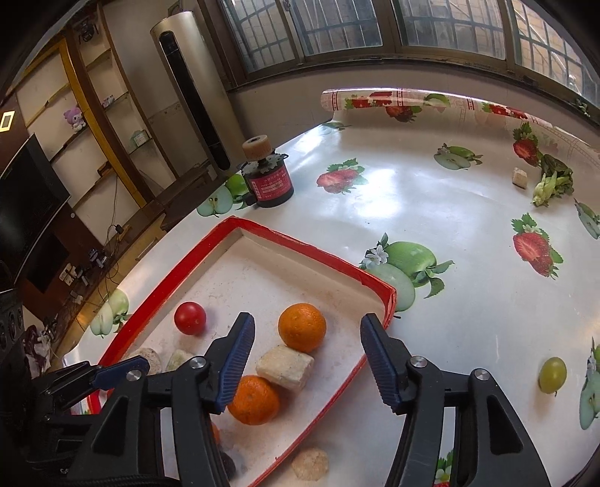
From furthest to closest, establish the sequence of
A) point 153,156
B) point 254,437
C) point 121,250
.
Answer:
1. point 153,156
2. point 121,250
3. point 254,437

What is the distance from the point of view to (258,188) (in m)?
0.281

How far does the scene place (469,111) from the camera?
0.913 feet

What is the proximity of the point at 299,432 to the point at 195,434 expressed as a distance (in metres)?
0.112

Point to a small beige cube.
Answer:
(519, 177)

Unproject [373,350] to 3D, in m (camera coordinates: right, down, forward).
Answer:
(0.030, 0.041, 0.095)

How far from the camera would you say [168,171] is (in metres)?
1.639

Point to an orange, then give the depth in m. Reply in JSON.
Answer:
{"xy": [301, 327], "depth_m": 0.149}

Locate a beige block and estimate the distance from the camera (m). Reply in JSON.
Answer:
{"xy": [284, 367], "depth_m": 0.133}

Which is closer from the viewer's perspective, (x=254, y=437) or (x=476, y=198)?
(x=254, y=437)

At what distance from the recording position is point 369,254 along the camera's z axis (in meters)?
0.210

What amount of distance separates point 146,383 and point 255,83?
6.287 feet

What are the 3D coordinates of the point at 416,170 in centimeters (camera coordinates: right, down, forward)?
(15.4, -12.2, 27.9)

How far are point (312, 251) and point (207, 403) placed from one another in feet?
0.488

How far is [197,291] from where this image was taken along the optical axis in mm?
234

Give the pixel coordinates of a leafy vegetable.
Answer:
[553,182]

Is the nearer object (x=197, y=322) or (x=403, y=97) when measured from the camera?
(x=197, y=322)

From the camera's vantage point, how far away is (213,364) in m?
0.076

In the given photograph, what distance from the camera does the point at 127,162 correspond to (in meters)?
1.306

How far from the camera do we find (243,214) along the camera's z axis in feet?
1.008

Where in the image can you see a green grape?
(551, 368)

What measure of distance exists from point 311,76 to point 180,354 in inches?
60.54
